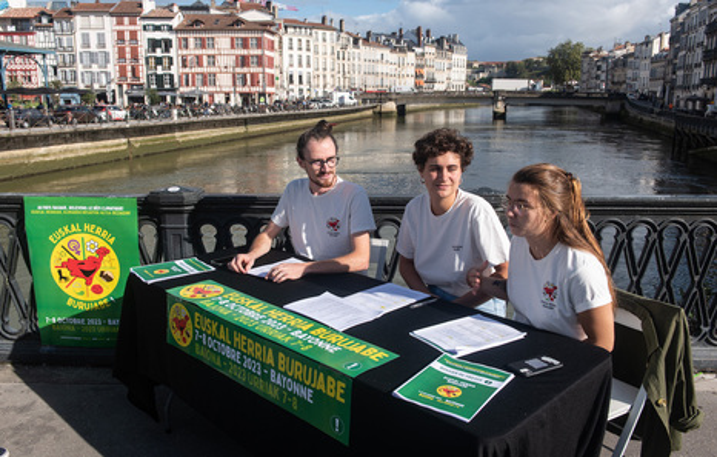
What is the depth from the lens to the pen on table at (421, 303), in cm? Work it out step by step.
Edge pixels: (409, 308), (436, 297)
True size parallel to the image plane ~ 11.3 cm
Size in pixels = sqrt((436 - 409)**2 + (308 - 297)**2) = 29 px
Focal length ~ 610 px
Depth = focal length * true size / size in pixels = 610 * 11.3 / 29 = 237.7 cm
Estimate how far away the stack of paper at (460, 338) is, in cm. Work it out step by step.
Edge pixels: (410, 332), (525, 335)
True size parallel to the image plane ~ 37.9 cm
Size in pixels = sqrt((525 - 410)**2 + (335 - 332)**2) = 115 px
Depth = focal length * true size / size in pixels = 610 * 37.9 / 115 = 201.0 cm
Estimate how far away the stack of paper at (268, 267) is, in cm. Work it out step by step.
Edge pixels: (250, 274), (302, 260)
True size parallel to the image plane ~ 24.6 cm
Size in pixels = sqrt((302 - 250)**2 + (274 - 260)**2) = 54 px
Depth = focal length * true size / size in pixels = 610 * 24.6 / 54 = 277.9 cm
